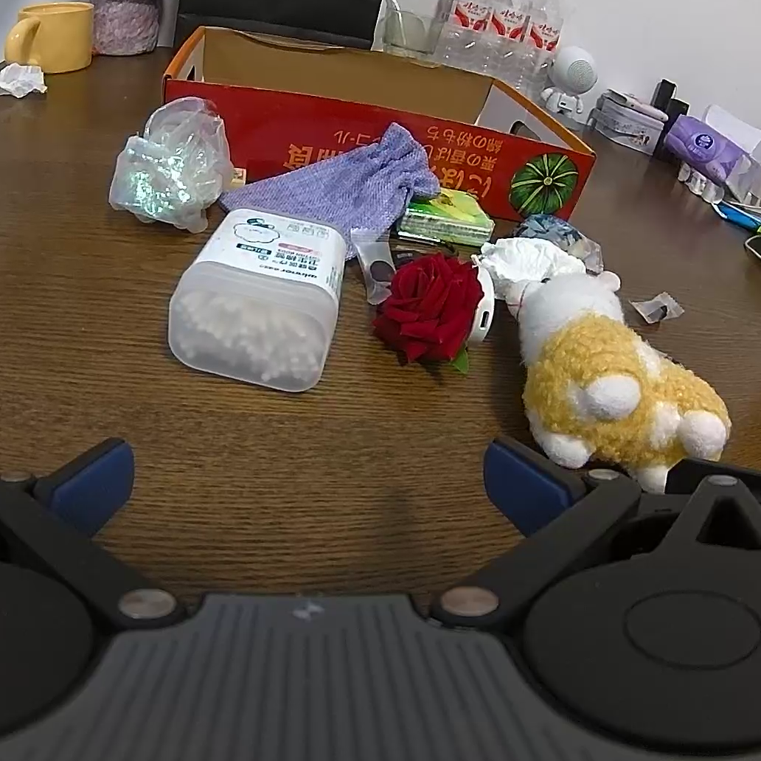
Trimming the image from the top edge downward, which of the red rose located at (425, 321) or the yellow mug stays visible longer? The red rose
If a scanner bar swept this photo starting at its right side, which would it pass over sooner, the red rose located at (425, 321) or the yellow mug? The red rose
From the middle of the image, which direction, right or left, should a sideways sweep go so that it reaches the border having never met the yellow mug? Right
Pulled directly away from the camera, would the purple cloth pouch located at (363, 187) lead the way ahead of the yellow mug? No
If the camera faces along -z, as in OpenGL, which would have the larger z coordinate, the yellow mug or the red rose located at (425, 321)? The red rose
